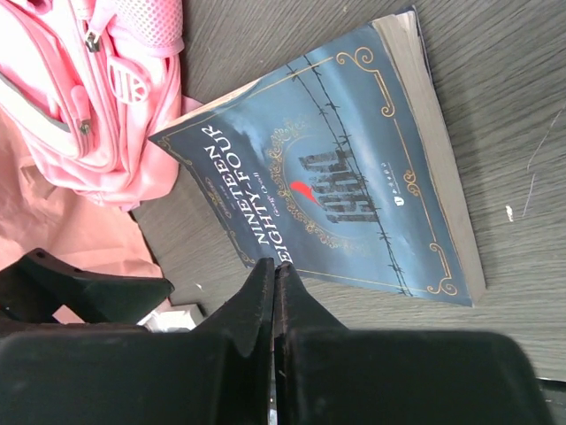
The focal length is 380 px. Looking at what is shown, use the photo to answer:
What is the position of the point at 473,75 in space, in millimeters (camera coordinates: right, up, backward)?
(78, 56, -157)

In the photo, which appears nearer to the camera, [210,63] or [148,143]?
[210,63]

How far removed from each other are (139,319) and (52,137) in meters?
0.203

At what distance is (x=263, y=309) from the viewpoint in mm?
90

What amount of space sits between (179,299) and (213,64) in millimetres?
453

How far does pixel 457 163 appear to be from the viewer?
18.0 cm

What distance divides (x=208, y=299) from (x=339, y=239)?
0.336 metres

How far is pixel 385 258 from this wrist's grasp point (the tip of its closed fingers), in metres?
0.094

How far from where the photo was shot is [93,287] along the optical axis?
0.982 ft

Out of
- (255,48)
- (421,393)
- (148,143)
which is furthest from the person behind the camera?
(148,143)

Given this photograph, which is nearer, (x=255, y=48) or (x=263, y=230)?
(x=255, y=48)

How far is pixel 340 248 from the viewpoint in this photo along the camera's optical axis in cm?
24.2

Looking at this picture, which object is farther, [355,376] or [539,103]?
[539,103]

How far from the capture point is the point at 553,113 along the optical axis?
0.472 feet

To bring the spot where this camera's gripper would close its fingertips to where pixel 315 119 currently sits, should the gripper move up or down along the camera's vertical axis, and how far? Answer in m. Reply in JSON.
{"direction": "up", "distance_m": 0.067}

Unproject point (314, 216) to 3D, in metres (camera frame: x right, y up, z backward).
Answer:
(0.020, -0.003, -0.243)

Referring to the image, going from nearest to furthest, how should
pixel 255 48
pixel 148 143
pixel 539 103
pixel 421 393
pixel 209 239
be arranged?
pixel 421 393 → pixel 539 103 → pixel 255 48 → pixel 148 143 → pixel 209 239

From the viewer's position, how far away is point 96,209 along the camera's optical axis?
2.124 ft

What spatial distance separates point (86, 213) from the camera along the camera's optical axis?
65.4cm

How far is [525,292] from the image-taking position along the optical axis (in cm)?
18.6

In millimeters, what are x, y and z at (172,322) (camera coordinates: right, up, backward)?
(-184, -183, -631)

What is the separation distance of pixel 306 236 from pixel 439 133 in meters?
0.118

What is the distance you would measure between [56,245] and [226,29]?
551 mm

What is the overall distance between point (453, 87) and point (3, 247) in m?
0.667

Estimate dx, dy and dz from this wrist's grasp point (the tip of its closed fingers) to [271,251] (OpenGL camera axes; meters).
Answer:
(-0.005, -0.012, -0.159)

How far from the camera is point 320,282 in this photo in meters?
0.309

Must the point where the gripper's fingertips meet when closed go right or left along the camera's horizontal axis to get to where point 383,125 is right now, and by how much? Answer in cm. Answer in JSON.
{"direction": "right", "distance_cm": 4.9}
